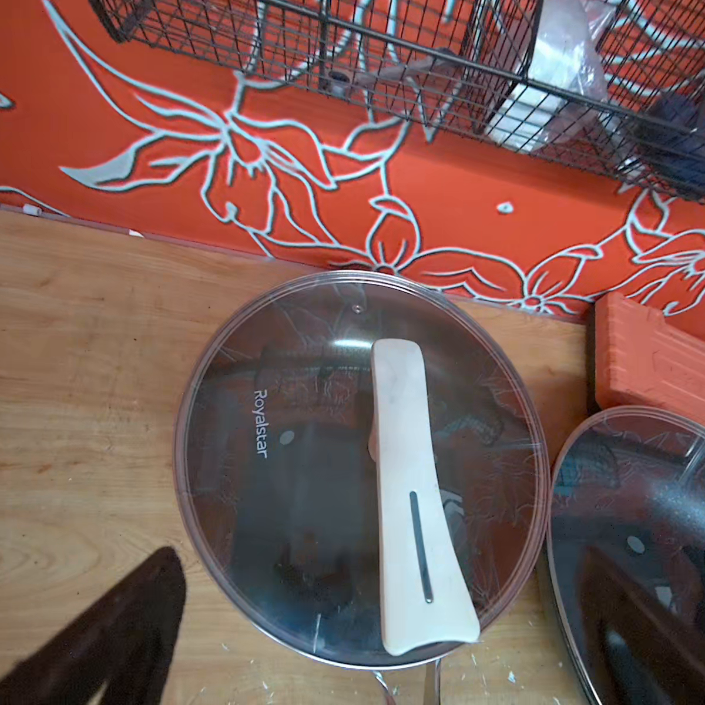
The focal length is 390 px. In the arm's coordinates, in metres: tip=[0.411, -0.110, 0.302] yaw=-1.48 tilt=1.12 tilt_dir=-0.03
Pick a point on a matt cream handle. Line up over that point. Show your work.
Matt cream handle: at (426, 600)
Where the gripper would land: (301, 620)
Gap right in the picture ≈ 0.063 m
Gap up in the picture ≈ 0.006 m
Picture right, in the arm's axes = (cos(yaw), sin(yaw)) = (cos(-1.48), sin(-1.48)) = (0.091, -0.996)
Picture up, in the arm's axes = (-sin(yaw), cos(yaw)) = (0.996, 0.091)
Move = gap right × picture right + gap up × picture up = 0.063 × (0.091, -0.996) + 0.006 × (0.996, 0.091) = (0.012, -0.062) m
Target = tip + move = (0.411, -0.110) + (0.012, -0.062) = (0.423, -0.172) m
Length of the move = √(0.012² + (-0.062)²) = 0.063 m
Already lined up (within 0.02 m)? 0.063 ≥ 0.02, so no
